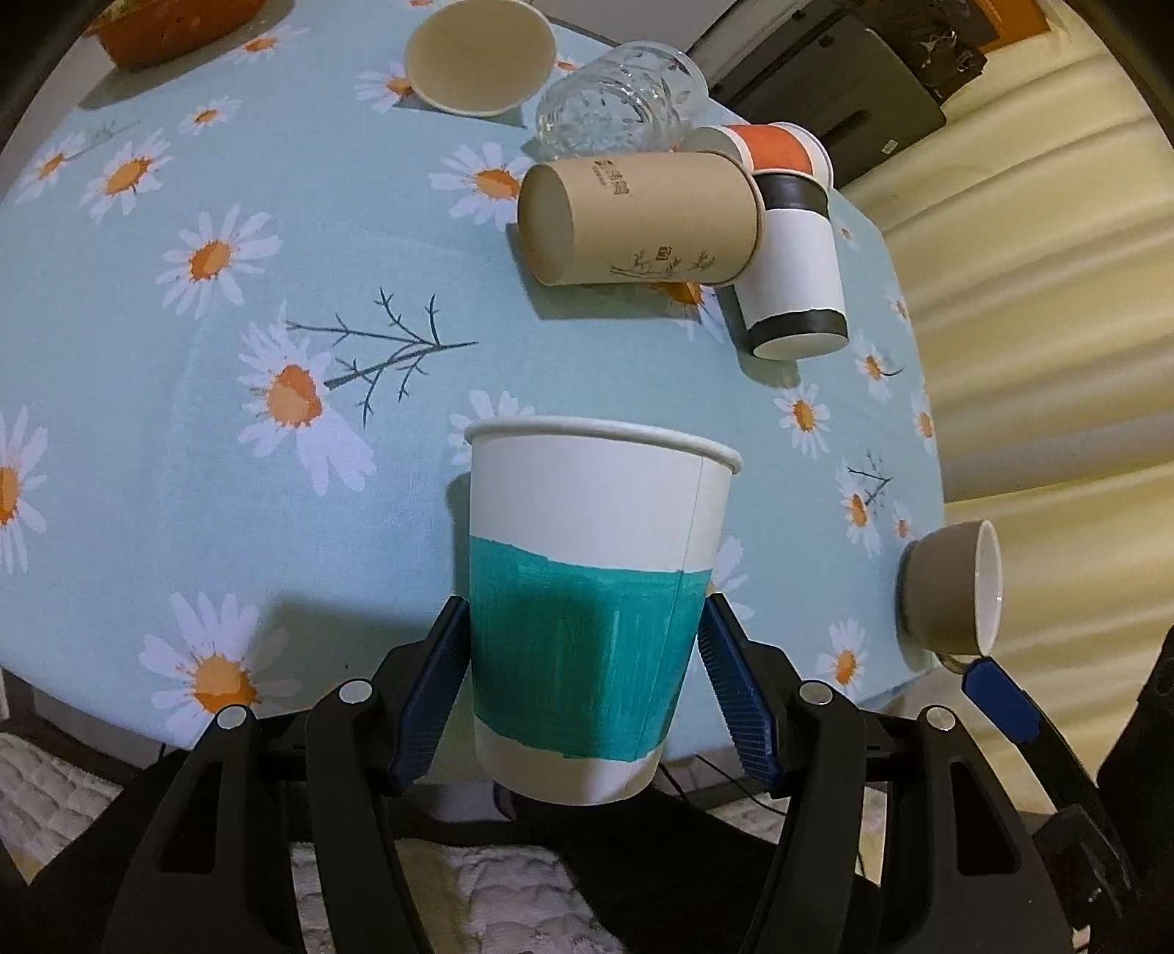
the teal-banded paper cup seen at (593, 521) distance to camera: 8.8 cm
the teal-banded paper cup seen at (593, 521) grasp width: 5.3 cm
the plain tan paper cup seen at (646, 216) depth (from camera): 14.1 cm
